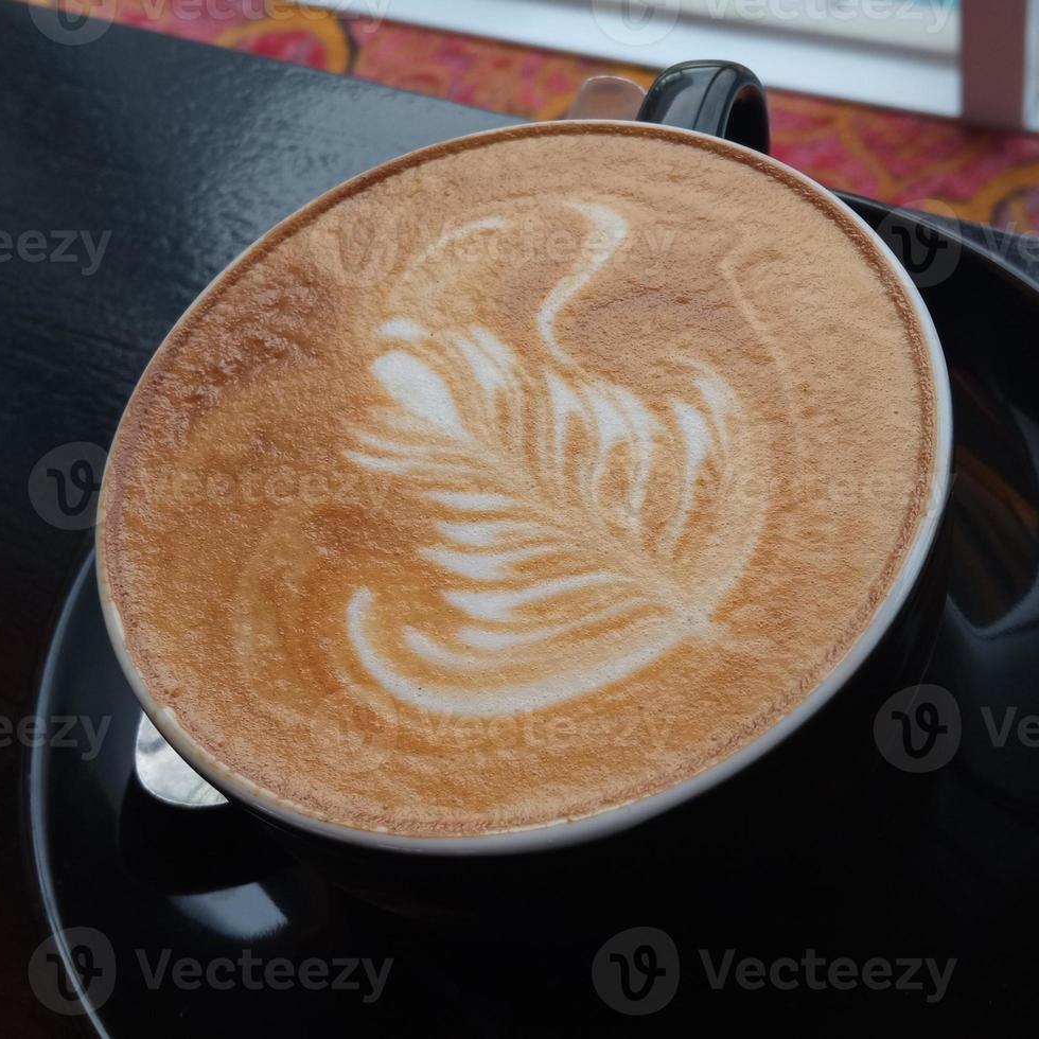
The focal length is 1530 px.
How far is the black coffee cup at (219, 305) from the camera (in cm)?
16.4
